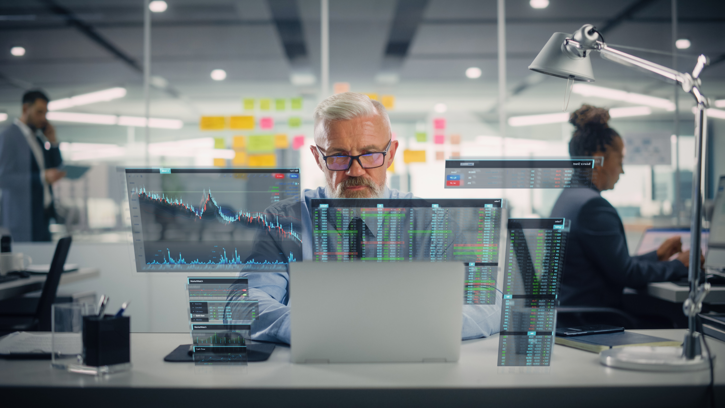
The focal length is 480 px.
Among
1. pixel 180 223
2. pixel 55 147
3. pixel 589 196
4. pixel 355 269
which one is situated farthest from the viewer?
pixel 55 147

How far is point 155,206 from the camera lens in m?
1.20

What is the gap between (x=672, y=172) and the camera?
3658mm

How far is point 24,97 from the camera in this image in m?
3.64

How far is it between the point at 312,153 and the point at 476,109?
205cm

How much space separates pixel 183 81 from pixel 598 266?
3080 mm

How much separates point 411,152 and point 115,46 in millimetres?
2424

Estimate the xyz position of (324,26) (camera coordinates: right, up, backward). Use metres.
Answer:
(-0.28, 1.33, -3.57)

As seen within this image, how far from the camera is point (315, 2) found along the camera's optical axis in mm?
3578

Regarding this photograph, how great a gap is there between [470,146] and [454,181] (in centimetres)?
247

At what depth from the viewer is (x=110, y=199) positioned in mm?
3645

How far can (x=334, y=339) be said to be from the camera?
3.45 ft

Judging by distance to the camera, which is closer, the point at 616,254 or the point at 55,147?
the point at 616,254

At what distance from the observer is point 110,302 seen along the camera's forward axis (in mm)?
3621

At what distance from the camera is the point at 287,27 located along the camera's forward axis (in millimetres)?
3629

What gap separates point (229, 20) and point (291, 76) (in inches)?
25.3

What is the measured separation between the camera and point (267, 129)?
356 centimetres

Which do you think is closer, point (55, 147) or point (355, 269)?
point (355, 269)

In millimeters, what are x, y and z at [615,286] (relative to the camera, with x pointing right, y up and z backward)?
(1163, -378, -2191)

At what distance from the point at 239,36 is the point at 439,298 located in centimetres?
321

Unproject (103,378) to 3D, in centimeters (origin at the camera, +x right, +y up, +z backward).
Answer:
(-53, -35, -97)

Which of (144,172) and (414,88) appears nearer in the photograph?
(144,172)

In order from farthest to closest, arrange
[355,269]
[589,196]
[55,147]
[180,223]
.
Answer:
1. [55,147]
2. [589,196]
3. [180,223]
4. [355,269]
